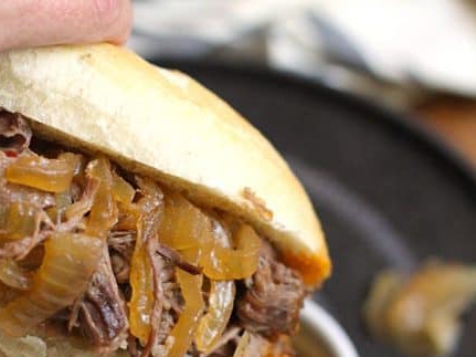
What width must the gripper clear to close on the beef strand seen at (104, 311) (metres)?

about 0.011m

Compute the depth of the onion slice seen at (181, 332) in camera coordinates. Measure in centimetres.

about 33.0cm

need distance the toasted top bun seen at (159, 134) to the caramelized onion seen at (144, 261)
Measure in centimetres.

about 2.9cm

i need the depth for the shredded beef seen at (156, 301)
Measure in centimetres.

about 32.3cm

